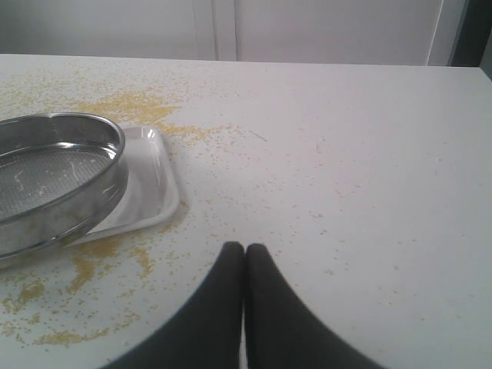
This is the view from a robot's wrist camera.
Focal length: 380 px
the white tray near (x=149, y=201) lateral offset from jaws: 9.5 cm to the left
remaining stroke from the gripper tips to the white tray near (x=149, y=201): 25.6 cm
